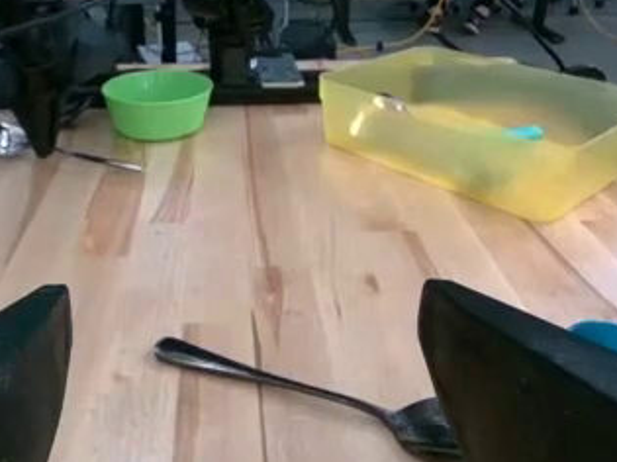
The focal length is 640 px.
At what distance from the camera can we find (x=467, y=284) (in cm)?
45.7

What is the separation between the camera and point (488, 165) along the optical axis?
53.7 centimetres

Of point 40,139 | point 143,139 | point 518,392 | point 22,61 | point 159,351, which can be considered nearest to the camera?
point 518,392

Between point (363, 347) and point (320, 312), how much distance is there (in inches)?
1.59

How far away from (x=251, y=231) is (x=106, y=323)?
0.489 feet

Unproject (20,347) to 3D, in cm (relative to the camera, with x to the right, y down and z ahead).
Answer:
(-3.7, 1.5, 7.8)

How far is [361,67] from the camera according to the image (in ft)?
2.203

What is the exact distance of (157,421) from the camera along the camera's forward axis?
0.327 meters

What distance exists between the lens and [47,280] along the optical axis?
42.3 cm

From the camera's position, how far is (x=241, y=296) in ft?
1.403

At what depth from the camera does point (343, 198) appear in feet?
1.832

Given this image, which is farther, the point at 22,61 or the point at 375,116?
the point at 375,116

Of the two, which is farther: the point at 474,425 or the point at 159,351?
the point at 159,351

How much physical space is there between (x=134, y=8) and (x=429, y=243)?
4.877 ft

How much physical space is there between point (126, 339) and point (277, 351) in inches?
3.62

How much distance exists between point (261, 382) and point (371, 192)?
25.2 centimetres

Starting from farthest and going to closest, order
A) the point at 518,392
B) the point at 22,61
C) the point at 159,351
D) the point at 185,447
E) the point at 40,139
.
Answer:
the point at 40,139 → the point at 22,61 → the point at 159,351 → the point at 185,447 → the point at 518,392

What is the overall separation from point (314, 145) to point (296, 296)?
0.847ft

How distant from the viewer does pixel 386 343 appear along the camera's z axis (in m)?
0.398

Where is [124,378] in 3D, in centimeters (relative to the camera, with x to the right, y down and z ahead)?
(-10.4, 8.4, 35.1)

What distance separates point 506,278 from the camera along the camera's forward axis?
18.32 inches

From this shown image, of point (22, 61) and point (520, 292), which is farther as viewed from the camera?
point (22, 61)

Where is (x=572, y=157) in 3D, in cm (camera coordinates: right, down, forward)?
(18.8, -5.4, 49.9)
